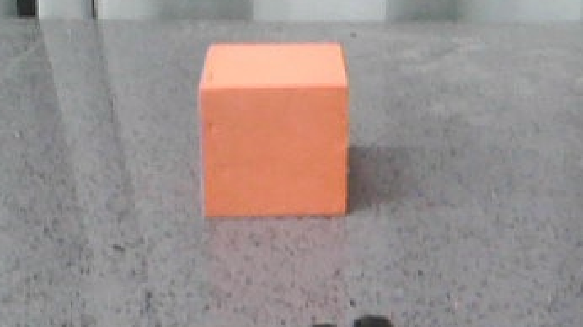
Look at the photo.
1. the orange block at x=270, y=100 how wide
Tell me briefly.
For the orange block at x=270, y=100, the width is 6.0 centimeters.
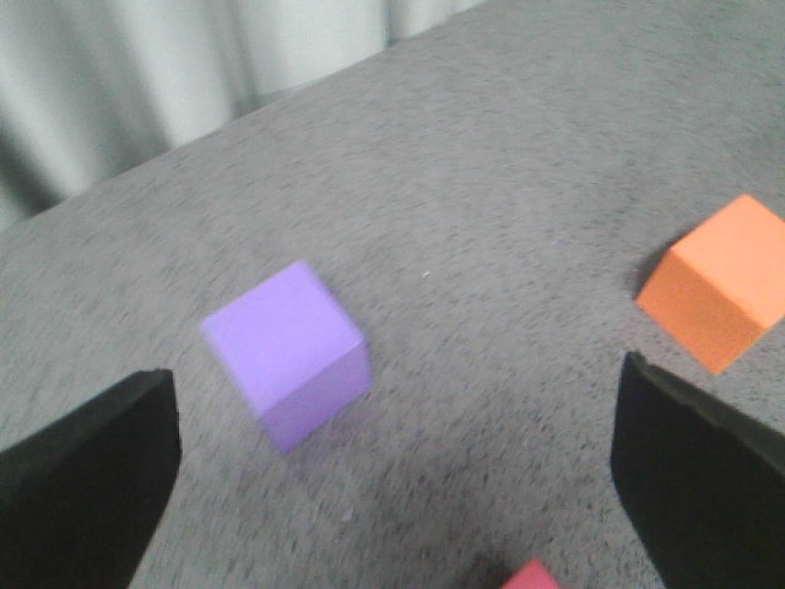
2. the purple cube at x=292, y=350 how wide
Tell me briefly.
For the purple cube at x=292, y=350, the width is 6.2 centimeters.
